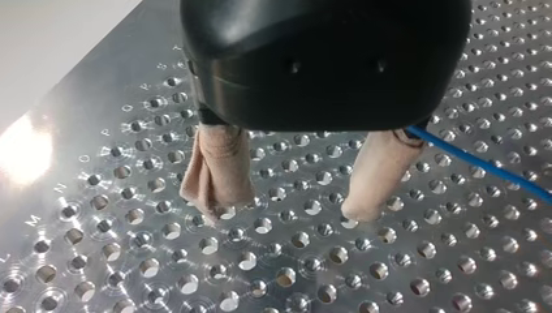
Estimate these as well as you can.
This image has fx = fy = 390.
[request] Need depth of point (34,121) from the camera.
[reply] 8.9 inches
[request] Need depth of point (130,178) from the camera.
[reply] 8.3 inches
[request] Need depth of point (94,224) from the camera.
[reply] 7.7 inches
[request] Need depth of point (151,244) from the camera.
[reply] 7.5 inches
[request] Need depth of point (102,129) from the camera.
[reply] 8.9 inches
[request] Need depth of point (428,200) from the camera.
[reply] 8.5 inches
